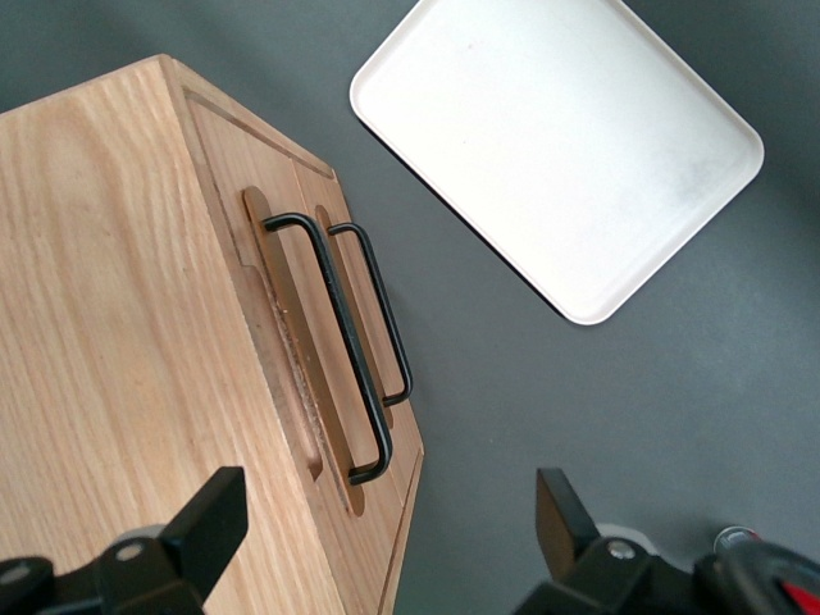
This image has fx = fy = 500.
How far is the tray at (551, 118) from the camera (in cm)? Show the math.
Physical span ≈ 26.8 cm
Edges: (463, 217), (646, 27)
Span in pixels = √((646 - 463)² + (217 - 27)²) = 264 px
Depth = focal length × physical span / span in pixels = 500 × 26.8 / 264 = 50.8 cm
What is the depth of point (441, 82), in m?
0.531
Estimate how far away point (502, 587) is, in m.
0.594
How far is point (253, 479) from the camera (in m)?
0.244
